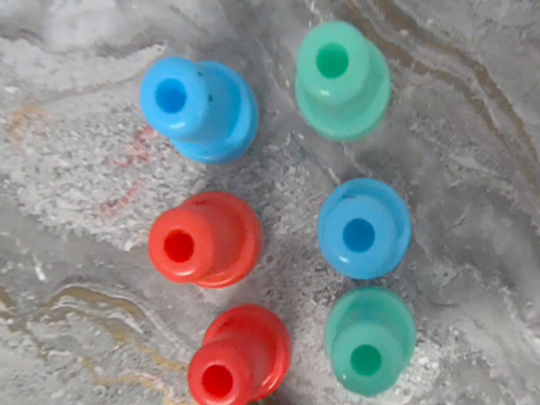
What depth would a depth sensor at the camera report for the spot at (312, 84)?
A) 12 cm B) 8 cm C) 5 cm D) 3 cm
A) 12 cm

Q: distance between the spot at (26, 68) and the spot at (277, 269)?
A) 10 cm B) 5 cm C) 2 cm
A) 10 cm

camera distance: the spot at (26, 68) less than the spot at (430, 343)?
A) Yes B) No
B) No

Give me the depth of the spot at (528, 236).
A) 7 cm B) 14 cm
B) 14 cm

